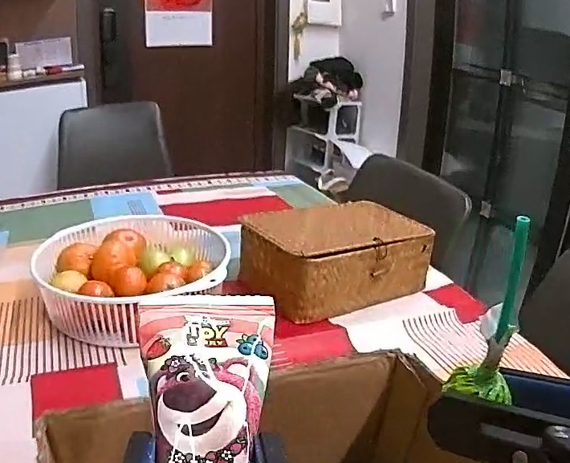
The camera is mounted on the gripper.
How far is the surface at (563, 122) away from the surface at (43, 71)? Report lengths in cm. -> 191
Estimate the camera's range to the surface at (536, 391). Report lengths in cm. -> 15
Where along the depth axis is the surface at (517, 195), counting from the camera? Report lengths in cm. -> 166
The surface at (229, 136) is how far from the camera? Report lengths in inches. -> 101
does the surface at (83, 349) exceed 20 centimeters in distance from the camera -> yes
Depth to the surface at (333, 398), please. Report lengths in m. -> 0.30
